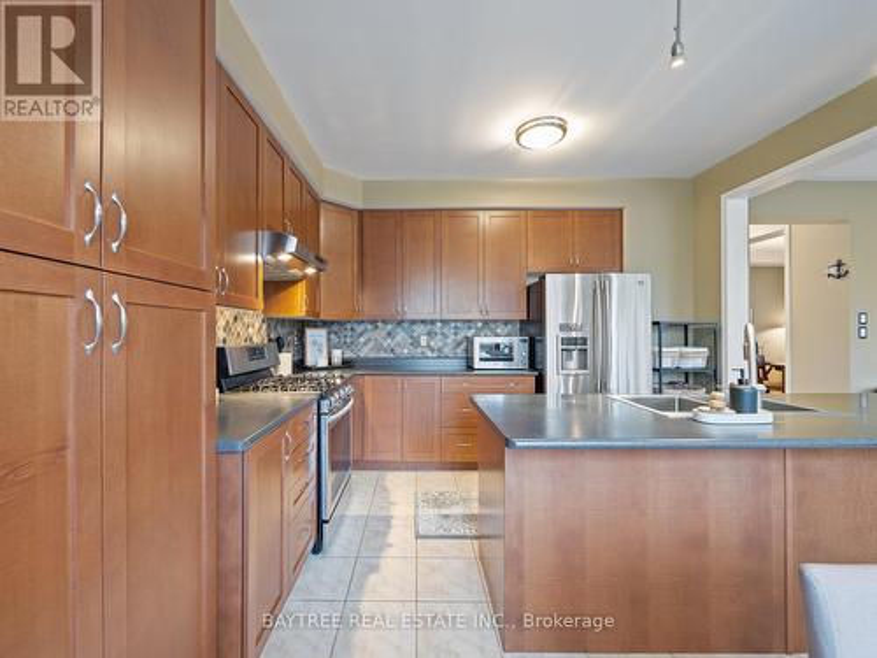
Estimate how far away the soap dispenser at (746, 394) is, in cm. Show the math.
Endpoints: (741, 369), (741, 414)
Physical size ≈ 17.0 cm
Apparent size = 414 - 369 = 45 px
Focal length ≈ 420 px
Distance = focal length · physical size / apparent size = 420 · 17.0 / 45 = 158.7 cm
